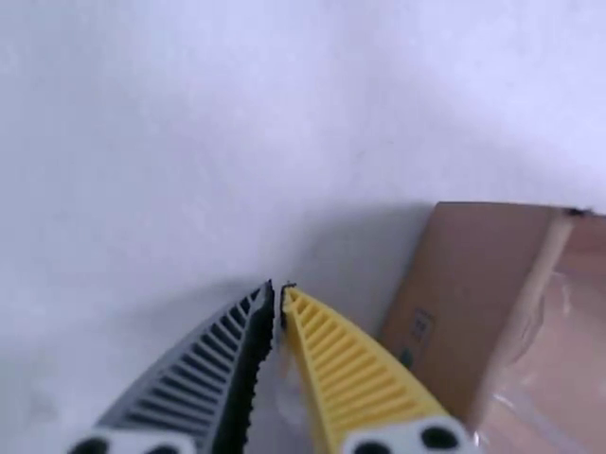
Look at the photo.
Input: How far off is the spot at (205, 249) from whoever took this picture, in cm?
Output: 13.4 cm or so.
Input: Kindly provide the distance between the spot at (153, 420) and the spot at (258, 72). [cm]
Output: Approximately 10.2 cm.
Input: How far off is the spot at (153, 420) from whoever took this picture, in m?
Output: Approximately 0.081 m.
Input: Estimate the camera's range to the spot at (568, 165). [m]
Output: About 0.153 m.
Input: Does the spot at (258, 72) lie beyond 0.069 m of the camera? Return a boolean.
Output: True
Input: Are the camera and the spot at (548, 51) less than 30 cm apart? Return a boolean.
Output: True
